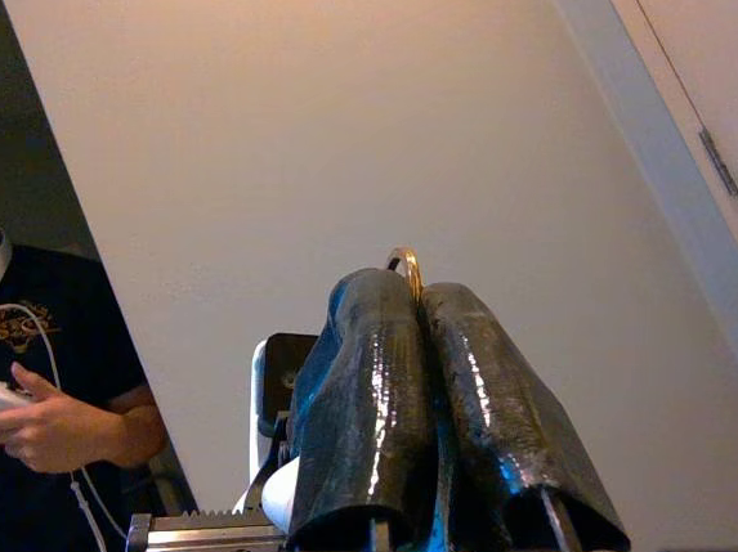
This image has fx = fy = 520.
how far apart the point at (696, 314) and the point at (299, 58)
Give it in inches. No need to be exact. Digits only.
30
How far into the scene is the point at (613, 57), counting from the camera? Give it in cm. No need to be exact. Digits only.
90
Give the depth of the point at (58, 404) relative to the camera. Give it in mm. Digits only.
678
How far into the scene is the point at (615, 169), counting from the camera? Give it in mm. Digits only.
886
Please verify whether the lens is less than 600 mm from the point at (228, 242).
no
